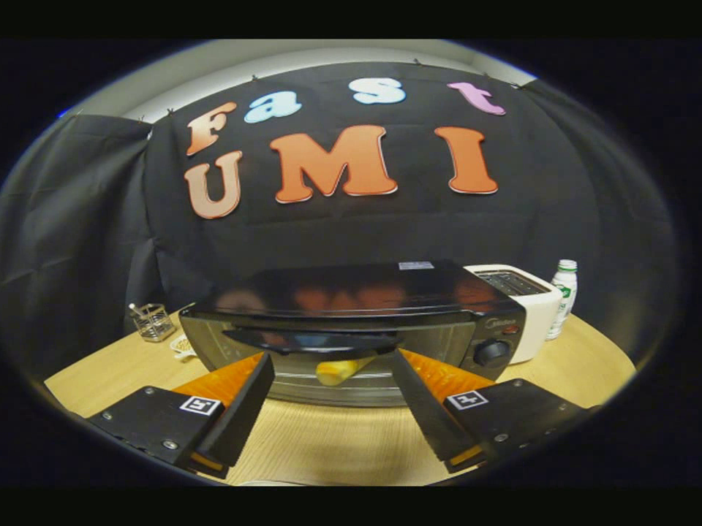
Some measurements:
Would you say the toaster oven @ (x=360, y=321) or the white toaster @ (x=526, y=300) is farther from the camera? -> The white toaster
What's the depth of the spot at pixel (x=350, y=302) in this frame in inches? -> 9.6 inches
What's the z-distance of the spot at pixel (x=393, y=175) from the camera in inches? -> 22.8 inches
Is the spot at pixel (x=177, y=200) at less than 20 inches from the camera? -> No
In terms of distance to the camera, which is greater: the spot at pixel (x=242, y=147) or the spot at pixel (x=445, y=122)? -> The spot at pixel (x=242, y=147)
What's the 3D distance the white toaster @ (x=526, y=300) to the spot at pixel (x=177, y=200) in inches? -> 41.7 inches
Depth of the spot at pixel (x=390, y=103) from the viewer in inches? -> 20.0 inches
